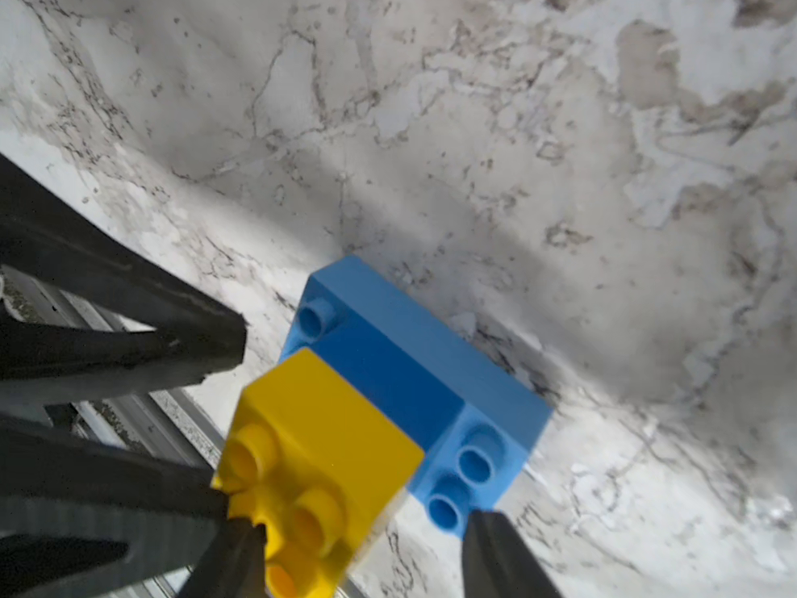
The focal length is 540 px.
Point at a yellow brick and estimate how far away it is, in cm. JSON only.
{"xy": [321, 461], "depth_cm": 8.8}
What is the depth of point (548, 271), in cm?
12.2
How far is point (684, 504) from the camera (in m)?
0.116
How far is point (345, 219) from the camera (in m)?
0.151
